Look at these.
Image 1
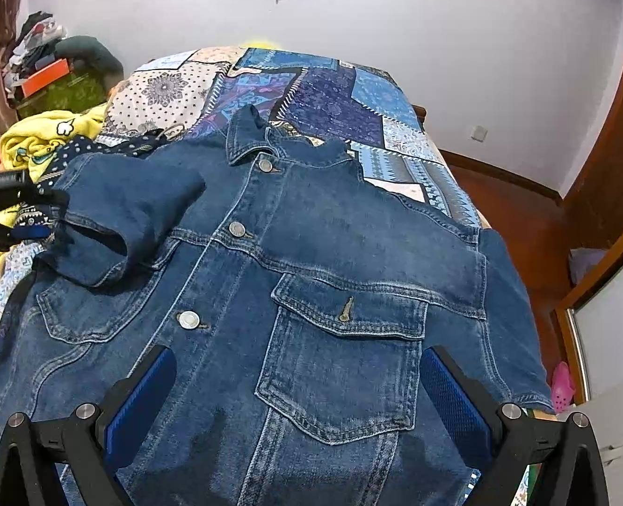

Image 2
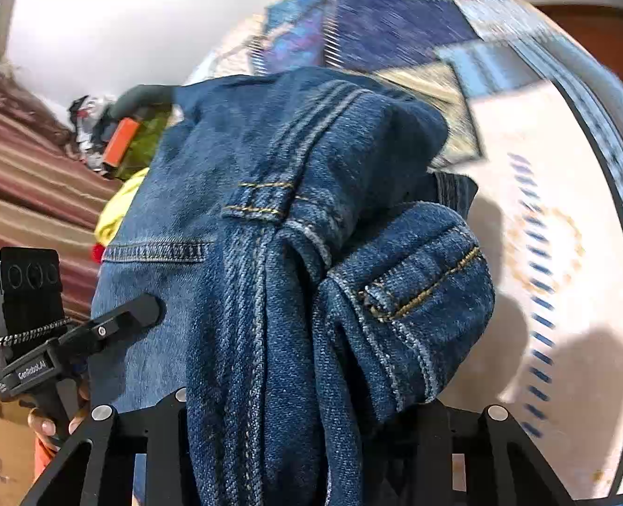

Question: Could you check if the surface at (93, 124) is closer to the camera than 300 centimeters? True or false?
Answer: true

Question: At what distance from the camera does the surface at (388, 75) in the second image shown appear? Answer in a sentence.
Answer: Its depth is about 27.5 centimeters.

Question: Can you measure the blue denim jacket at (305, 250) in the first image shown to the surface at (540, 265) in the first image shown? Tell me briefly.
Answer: About 137.6 centimeters.

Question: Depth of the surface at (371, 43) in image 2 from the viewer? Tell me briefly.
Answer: Roughly 30.4 centimeters.

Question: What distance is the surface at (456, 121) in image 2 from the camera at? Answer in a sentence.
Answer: The camera is 19.6 centimeters from the surface at (456, 121) in image 2.

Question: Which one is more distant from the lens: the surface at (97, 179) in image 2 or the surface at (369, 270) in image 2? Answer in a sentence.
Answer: The surface at (97, 179) in image 2 is more distant.

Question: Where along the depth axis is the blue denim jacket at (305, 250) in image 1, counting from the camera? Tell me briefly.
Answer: 27.2 centimeters.

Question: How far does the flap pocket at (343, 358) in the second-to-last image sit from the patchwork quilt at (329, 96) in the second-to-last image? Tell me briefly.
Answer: 52.3 centimeters

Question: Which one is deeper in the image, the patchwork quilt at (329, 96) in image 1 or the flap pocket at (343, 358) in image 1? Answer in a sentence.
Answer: That's the patchwork quilt.

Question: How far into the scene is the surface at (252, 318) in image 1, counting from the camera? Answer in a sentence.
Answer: The surface at (252, 318) in image 1 sits about 22.0 centimeters away.

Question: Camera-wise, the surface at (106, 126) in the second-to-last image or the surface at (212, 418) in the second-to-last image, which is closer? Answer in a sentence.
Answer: The surface at (212, 418) in the second-to-last image is closer.

